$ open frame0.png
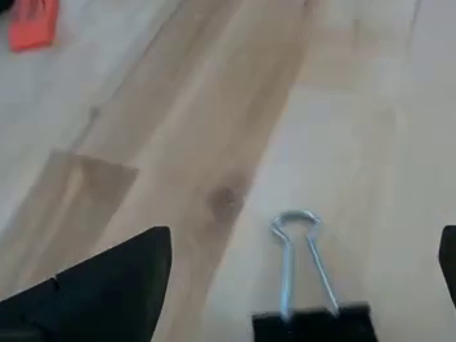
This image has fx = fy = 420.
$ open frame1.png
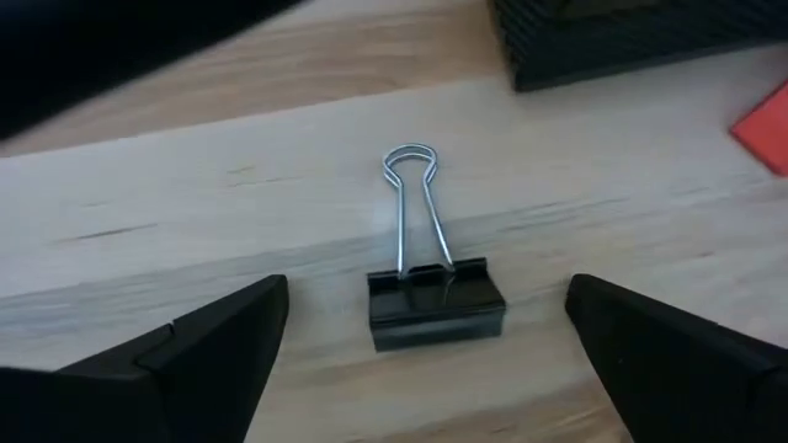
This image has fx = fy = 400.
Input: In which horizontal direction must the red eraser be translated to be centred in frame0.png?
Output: right
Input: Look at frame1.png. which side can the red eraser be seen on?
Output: right
